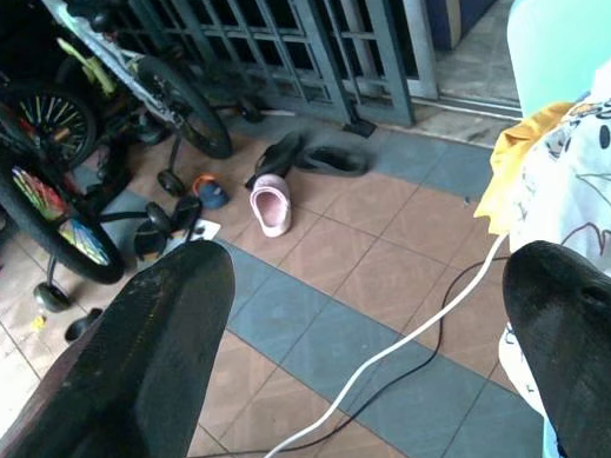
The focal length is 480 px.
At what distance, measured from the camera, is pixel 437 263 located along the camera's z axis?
987mm

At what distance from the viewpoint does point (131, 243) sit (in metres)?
1.383

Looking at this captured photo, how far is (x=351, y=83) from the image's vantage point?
129.5cm

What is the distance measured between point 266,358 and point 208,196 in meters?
0.534

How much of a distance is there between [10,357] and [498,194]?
137.5 cm

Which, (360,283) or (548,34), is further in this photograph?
(360,283)

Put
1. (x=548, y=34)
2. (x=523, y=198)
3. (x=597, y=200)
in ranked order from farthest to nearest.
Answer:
(x=548, y=34)
(x=523, y=198)
(x=597, y=200)

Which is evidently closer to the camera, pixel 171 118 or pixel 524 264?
pixel 524 264

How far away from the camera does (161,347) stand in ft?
0.215

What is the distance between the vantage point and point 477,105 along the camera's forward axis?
119.9 cm

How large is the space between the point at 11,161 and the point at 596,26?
4.108 feet

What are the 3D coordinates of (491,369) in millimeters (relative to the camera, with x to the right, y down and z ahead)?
(335, 252, 821)

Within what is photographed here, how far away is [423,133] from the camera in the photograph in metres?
1.232

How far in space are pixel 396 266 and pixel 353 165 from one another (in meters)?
0.349

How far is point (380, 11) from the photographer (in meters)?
1.049

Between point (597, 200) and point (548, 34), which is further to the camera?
point (548, 34)

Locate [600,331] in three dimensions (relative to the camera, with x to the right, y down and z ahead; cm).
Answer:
(4.3, 1.5, 6.5)

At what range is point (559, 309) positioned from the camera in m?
0.076

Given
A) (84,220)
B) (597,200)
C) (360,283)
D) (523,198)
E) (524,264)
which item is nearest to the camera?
(524,264)

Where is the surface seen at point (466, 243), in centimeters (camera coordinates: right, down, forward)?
(34.6, 3.0, 99.0)

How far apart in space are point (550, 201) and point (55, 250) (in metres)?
1.082

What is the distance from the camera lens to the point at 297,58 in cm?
136.5

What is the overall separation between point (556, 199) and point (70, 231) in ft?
4.194
